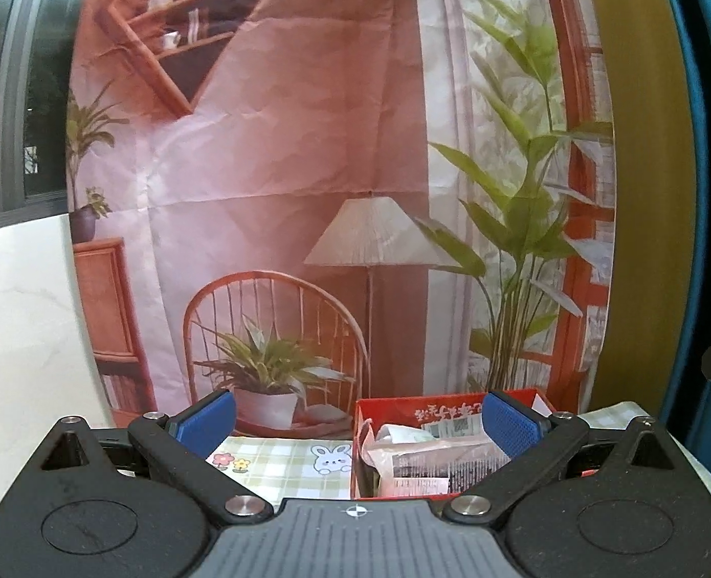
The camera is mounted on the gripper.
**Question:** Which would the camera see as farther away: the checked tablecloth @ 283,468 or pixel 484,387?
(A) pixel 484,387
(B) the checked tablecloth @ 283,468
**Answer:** A

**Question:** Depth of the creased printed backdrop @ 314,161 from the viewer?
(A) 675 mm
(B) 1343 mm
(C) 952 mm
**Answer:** A

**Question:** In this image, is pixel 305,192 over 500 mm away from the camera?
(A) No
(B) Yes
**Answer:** B

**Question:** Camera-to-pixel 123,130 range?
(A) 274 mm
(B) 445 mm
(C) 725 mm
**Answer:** C

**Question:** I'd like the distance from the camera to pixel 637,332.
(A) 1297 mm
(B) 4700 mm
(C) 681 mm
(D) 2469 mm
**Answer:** C

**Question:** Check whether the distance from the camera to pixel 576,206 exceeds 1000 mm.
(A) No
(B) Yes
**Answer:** A

